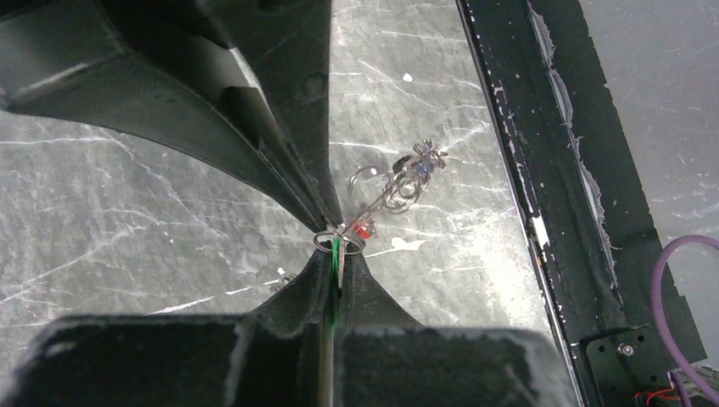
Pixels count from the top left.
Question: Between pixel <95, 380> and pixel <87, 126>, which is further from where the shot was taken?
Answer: Pixel <87, 126>.

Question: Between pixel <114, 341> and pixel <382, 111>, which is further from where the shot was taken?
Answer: Pixel <382, 111>.

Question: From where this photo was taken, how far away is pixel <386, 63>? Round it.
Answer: 39 centimetres.

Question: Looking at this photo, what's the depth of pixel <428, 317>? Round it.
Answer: 38 centimetres.

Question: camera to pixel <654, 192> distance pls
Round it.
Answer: 37 centimetres.

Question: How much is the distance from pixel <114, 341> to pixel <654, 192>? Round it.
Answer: 47 centimetres.

